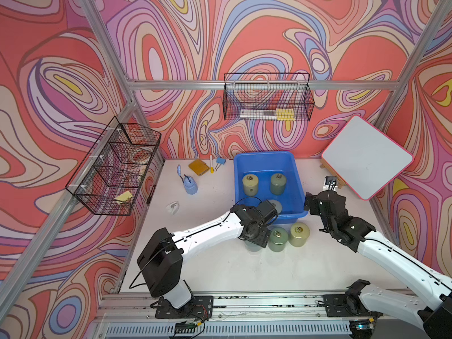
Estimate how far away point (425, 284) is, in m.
0.426
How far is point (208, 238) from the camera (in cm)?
48.9
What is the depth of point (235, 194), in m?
0.924
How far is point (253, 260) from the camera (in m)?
0.857
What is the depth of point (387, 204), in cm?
102.0
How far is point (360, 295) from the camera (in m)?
0.633
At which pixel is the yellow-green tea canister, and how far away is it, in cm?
(299, 231), 83.6 cm
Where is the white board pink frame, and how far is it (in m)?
(366, 160), 1.143 m
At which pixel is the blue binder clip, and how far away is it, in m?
(220, 161), 1.207 m
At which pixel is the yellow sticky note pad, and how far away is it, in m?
(199, 167), 1.173 m
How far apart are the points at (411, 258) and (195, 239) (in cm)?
49.0
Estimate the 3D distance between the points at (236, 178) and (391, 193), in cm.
74.1
